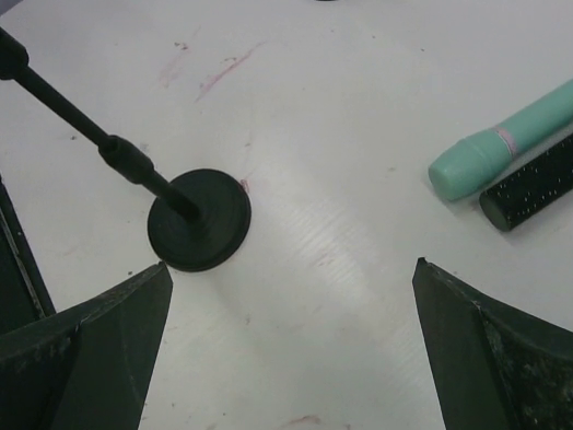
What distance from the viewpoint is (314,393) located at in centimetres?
35.4

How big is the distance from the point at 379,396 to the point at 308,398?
0.058 meters

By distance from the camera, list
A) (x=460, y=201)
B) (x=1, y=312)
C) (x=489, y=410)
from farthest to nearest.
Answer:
1. (x=1, y=312)
2. (x=460, y=201)
3. (x=489, y=410)

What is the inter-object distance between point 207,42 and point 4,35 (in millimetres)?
350

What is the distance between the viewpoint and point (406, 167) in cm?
40.9

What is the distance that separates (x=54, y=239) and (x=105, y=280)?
93 mm

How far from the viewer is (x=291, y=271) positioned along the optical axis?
0.400 metres

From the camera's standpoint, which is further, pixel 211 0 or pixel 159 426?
pixel 211 0

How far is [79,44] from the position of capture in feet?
2.023

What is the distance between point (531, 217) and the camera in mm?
359

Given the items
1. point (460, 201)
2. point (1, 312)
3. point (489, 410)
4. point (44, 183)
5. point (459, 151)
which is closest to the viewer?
point (489, 410)

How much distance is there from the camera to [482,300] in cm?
10.3

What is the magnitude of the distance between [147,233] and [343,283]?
0.217m

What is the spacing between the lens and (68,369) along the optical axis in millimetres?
88

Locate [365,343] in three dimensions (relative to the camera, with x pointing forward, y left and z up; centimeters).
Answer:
(35.8, -6.7, -10.8)

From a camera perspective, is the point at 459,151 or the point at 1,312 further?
the point at 1,312

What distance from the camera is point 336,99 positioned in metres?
0.462

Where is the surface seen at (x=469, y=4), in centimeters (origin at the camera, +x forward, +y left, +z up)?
(46.3, -20.3, 23.3)

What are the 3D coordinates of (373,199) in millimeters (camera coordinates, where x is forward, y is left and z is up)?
(406, -83, 15)

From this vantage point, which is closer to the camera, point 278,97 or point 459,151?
point 459,151

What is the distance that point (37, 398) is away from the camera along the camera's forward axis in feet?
0.259

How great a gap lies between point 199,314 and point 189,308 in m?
0.013

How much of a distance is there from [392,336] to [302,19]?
0.385 metres
